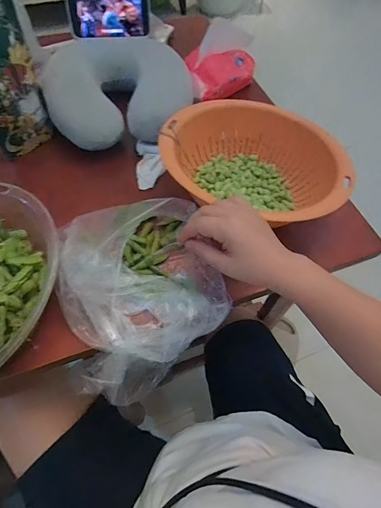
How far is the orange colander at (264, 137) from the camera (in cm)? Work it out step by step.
Edge pixels: (160, 130), (354, 189)
Physical size ≈ 31.3 cm
Size in the image = √((354 − 160)² + (189 − 130)²) = 203 px
Focal length ≈ 320 px
Depth = focal length × physical size ÷ size in the image = 320 × 31.3 ÷ 203 = 49.3 cm
